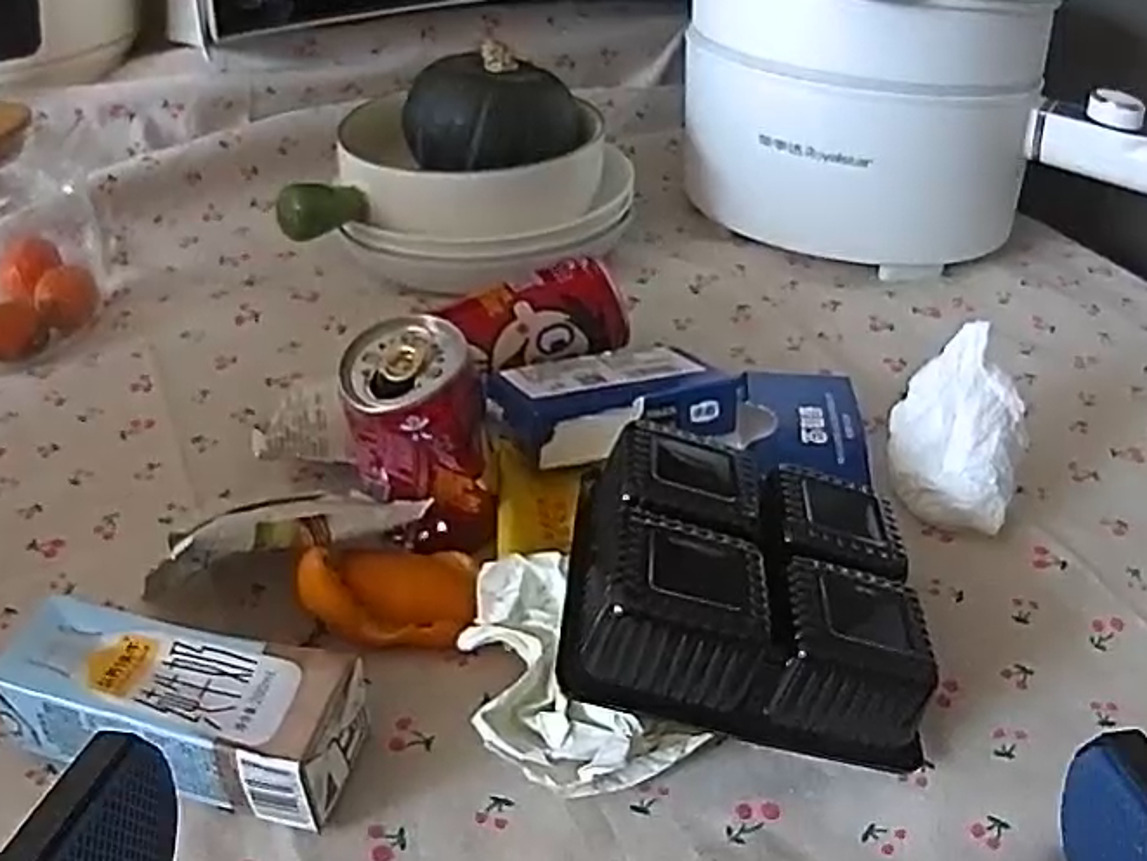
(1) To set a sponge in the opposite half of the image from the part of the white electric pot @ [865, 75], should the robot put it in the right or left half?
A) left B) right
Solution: A
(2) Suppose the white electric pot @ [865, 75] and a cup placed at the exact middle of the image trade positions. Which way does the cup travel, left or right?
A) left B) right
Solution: B
